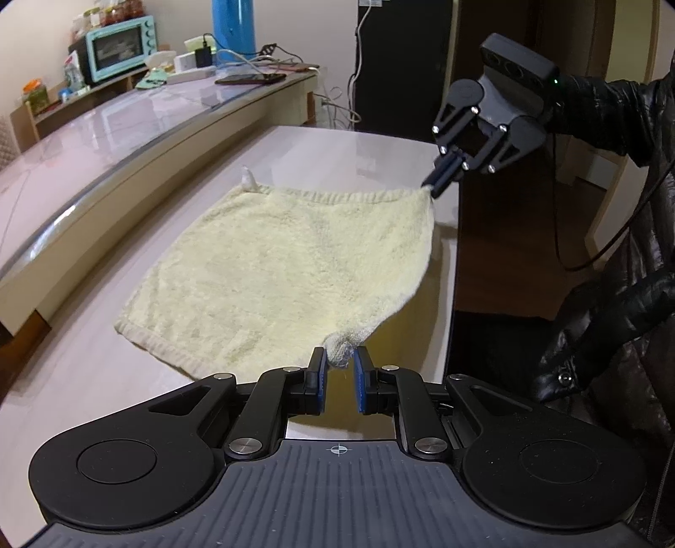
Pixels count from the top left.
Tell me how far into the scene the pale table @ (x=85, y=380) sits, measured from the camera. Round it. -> 21 cm
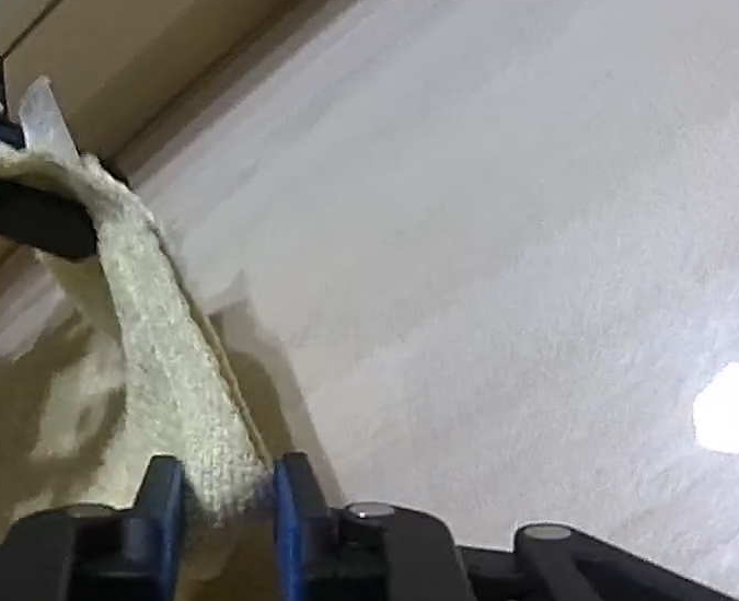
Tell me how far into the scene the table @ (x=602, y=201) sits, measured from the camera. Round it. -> 17 cm
